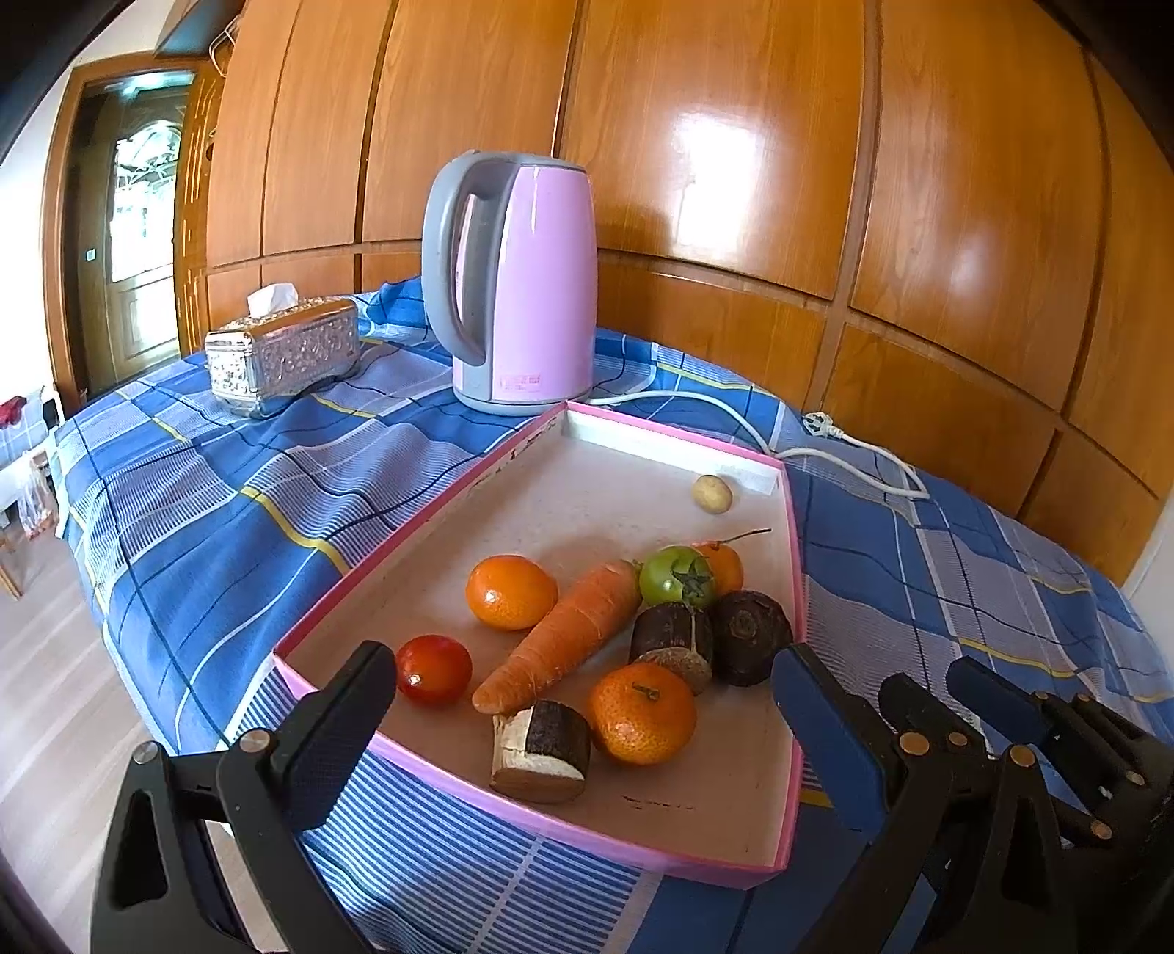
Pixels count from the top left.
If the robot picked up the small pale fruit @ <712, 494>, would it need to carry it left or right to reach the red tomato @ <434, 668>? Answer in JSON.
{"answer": "left"}
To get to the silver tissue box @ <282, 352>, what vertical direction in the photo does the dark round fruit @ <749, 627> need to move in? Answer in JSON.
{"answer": "up"}
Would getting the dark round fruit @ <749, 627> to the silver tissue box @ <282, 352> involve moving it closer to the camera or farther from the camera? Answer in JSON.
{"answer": "farther"}
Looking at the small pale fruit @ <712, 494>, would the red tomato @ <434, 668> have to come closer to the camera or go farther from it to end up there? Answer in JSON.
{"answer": "farther"}
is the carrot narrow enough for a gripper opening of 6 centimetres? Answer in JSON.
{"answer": true}
